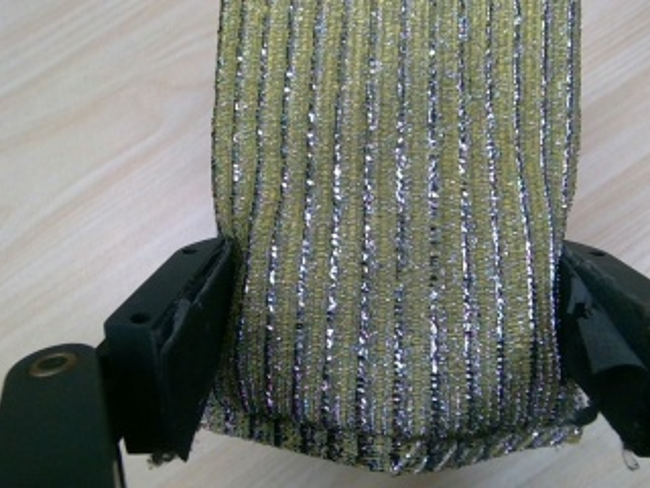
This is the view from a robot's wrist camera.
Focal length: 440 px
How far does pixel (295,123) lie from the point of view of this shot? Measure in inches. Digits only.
3.5
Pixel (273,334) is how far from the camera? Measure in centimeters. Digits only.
8.7
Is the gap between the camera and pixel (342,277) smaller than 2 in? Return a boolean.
False
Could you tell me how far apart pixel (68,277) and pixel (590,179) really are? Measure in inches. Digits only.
8.2
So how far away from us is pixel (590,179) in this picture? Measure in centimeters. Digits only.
15.8
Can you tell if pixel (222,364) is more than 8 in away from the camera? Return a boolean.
False
